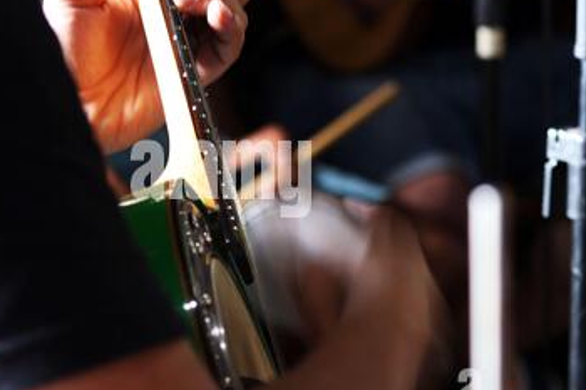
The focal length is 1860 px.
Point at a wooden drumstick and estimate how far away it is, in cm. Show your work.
Position in the image: (330, 134)
Edge pixels: (240, 198), (397, 86)
Size in the image = sqrt((397 - 240)**2 + (198 - 86)**2) = 193 px
True size ~ 30.0 cm
Distance from the camera = focal length * true size / size in the image = 1860 * 30.0 / 193 = 289.1 cm
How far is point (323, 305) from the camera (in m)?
1.399
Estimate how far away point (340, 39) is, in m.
3.353
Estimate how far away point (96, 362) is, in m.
1.218
